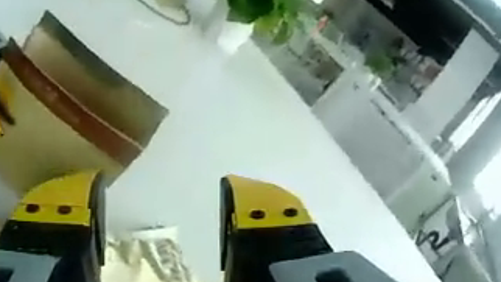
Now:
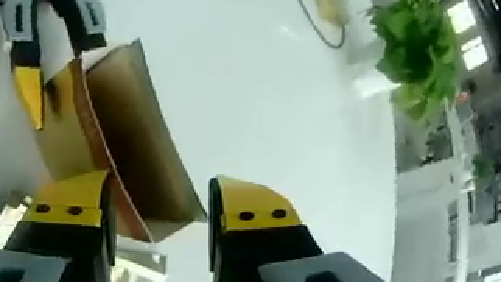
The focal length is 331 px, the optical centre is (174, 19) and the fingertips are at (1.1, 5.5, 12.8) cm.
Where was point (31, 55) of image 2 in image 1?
out of view
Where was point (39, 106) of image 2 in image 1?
out of view
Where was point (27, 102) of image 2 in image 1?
out of view
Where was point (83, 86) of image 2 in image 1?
[32, 66]
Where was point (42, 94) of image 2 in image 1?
out of view
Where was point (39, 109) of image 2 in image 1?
out of view
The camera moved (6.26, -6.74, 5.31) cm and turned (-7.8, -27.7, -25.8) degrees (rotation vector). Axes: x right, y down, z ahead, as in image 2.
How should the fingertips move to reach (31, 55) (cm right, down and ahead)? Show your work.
Match in image 1: out of view, so can't triangulate
Depth ≈ 23.2 cm
Right of the camera ≈ -10.8 cm
Down from the camera ≈ 2.7 cm
Offset = (right, down, depth) − fingertips = (-10.8, 2.7, 23.2) − (1.1, 5.5, 12.8) = (-11.9, -2.8, 10.4) cm
Is that point where the fingertips would close? no
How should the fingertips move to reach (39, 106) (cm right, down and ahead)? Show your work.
Match in image 1: out of view, so can't triangulate
Depth ≈ 22.0 cm
Right of the camera ≈ -9.8 cm
Down from the camera ≈ 6.4 cm
Offset = (right, down, depth) − fingertips = (-9.8, 6.4, 22.0) − (1.1, 5.5, 12.8) = (-10.9, 0.9, 9.2) cm
Is that point where the fingertips would close? no
